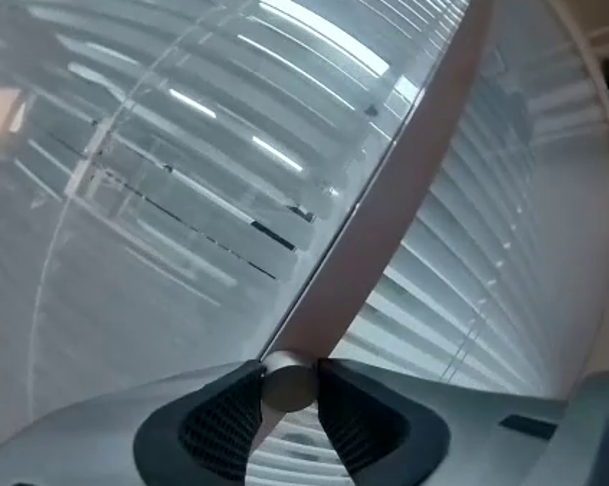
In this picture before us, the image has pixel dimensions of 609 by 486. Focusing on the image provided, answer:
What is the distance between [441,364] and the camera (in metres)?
0.179

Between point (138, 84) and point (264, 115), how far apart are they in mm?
90

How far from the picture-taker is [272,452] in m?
0.141

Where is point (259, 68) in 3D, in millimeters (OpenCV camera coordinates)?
(-27, -115, 120)

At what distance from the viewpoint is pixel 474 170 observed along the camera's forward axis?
17.2 cm

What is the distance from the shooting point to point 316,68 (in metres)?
0.128

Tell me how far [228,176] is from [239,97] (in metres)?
0.053

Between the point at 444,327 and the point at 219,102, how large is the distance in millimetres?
251

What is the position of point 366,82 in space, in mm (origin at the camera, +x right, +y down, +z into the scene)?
(46, -116, 138)

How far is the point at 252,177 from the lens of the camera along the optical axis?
0.430 feet

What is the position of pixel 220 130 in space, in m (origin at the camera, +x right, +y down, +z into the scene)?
(-0.051, -0.071, 0.122)

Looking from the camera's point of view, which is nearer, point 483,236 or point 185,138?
point 185,138

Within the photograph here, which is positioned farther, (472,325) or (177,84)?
(472,325)

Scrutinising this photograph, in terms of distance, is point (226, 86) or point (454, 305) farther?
point (454, 305)

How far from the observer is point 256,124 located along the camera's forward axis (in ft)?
0.415

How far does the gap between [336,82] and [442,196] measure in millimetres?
119

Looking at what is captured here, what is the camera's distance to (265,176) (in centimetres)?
13.3

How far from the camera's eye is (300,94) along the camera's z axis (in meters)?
0.129

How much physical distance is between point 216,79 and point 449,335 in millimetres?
281

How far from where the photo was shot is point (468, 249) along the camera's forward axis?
177mm

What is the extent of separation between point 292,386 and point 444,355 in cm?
17.4
